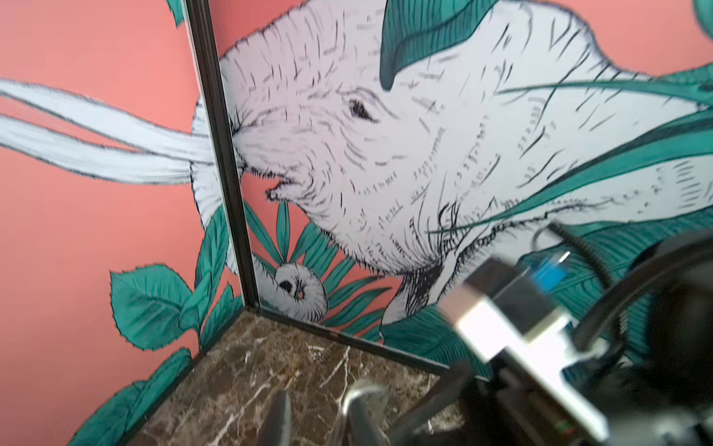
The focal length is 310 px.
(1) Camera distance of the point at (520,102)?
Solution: 47.0 cm.
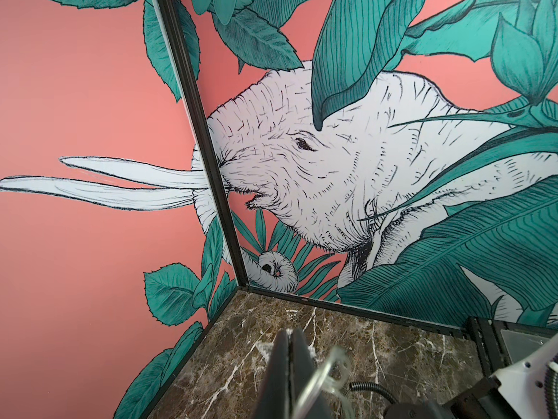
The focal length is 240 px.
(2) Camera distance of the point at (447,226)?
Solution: 55.6 cm.
